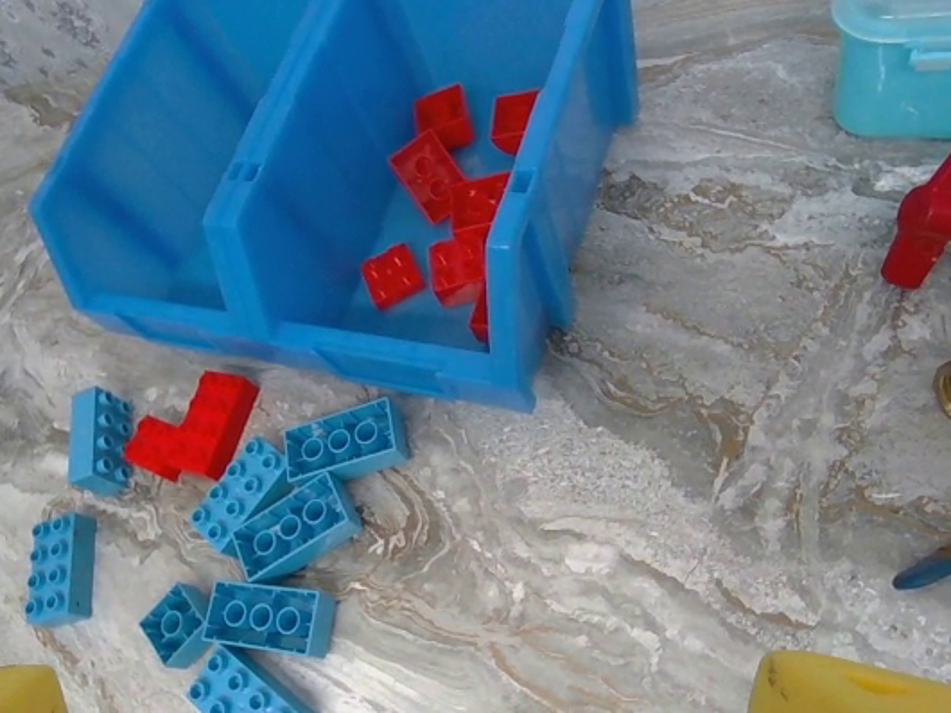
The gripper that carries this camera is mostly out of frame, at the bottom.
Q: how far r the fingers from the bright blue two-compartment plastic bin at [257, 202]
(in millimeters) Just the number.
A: 300
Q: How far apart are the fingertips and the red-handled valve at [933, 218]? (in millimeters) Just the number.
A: 315
